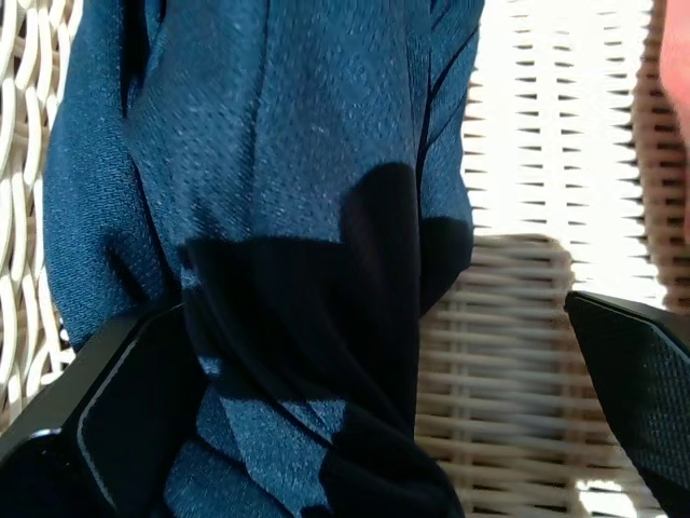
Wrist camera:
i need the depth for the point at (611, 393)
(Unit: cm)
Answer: 8.7 centimeters
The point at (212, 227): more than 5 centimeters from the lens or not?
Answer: yes
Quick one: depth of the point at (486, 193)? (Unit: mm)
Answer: 112 millimeters
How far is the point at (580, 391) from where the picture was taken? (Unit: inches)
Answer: 3.9 inches
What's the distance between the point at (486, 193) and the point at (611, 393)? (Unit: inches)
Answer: 2.1 inches
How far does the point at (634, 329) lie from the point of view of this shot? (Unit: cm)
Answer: 8.0 centimeters
